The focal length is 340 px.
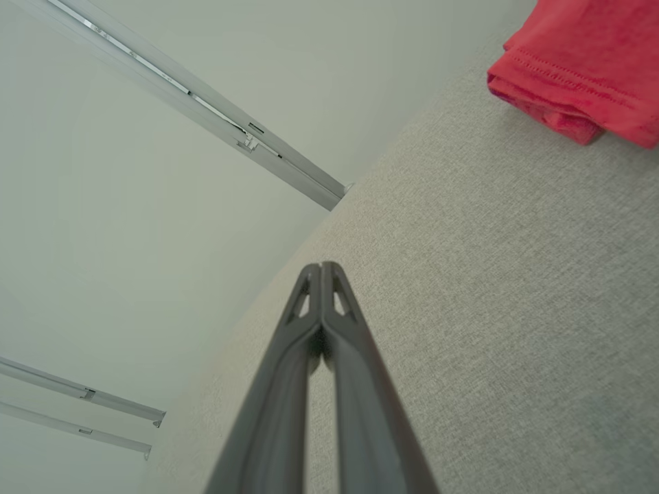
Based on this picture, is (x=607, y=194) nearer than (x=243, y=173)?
Yes

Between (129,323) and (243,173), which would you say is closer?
(243,173)

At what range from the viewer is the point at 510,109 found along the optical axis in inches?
11.02

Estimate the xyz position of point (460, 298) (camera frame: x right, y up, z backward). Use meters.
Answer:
(0.083, -0.033, -0.221)

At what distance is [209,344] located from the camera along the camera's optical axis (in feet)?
3.41

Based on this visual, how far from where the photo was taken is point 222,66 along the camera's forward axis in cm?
65.7

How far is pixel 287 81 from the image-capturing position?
682mm

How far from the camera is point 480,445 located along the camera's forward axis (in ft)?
0.56

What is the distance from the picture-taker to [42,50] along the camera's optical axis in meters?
0.59

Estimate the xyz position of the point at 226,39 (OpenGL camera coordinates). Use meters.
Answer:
(-0.199, 0.402, -0.633)

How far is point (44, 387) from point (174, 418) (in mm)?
783

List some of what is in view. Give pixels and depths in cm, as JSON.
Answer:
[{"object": "garment", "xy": [612, 62], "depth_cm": 17.4}]

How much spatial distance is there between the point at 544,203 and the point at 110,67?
0.76 meters

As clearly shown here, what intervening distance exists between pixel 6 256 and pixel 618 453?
3.867ft

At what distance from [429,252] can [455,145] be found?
114 millimetres

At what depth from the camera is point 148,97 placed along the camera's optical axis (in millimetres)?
659

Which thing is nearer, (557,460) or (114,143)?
(557,460)

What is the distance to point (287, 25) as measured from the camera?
2.059ft
